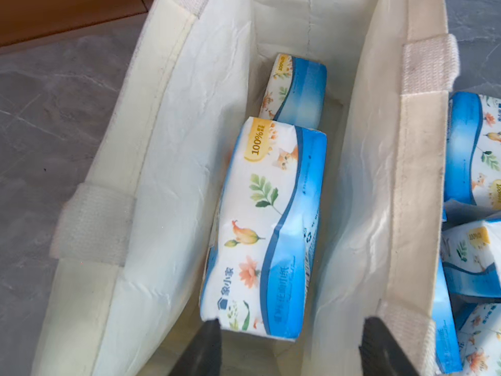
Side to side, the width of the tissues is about 0.068 metres.
